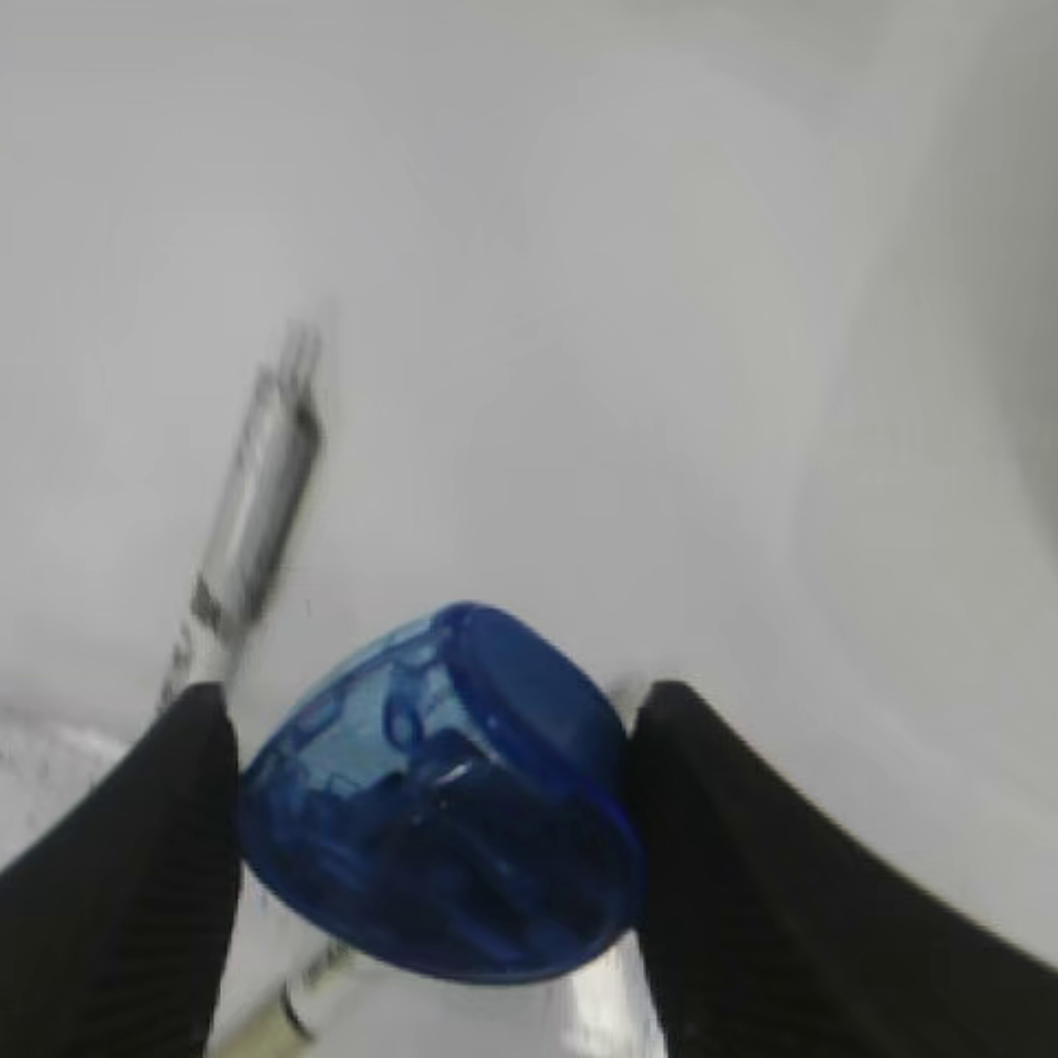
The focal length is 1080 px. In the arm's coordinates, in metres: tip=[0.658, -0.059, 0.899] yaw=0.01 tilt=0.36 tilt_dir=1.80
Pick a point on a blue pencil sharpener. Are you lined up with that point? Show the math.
Blue pencil sharpener: at (444, 792)
Where the gripper would land: (430, 713)
Gap right in the image ≈ 0.003 m
Gap up in the image ≈ -0.002 m
Image right, in the arm's axes = (cos(yaw), sin(yaw)) = (cos(0.01), sin(0.01)) = (1.000, 0.010)
Image up, in the arm's axes = (-sin(yaw), cos(yaw)) = (-0.010, 1.000)
Move = gap right * image right + gap up * image up = 0.003 * (1.000, 0.010) + (-0.002) * (-0.010, 1.000) = (0.003, -0.002) m
Goal = tip + move = (0.658, -0.059) + (0.003, -0.002) = (0.661, -0.061) m
Length of the move = sqrt(0.003^2 + (-0.002)^2) = 0.004 m
Lined up (within 0.02 m)? 0.004 < 0.02, so yes
